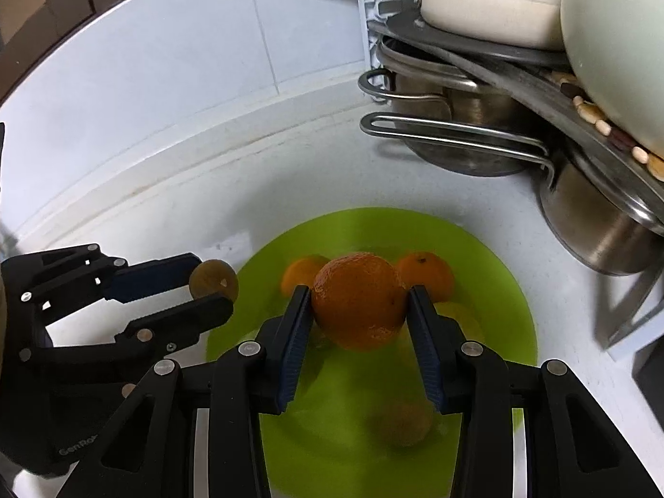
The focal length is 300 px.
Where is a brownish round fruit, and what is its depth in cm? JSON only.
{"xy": [212, 276], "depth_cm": 13.7}
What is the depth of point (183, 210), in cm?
29.9
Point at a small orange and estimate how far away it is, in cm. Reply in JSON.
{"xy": [426, 269], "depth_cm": 17.6}
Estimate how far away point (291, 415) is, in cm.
15.2
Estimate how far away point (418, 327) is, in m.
0.096
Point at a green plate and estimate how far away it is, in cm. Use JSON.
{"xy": [325, 457], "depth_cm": 12.9}
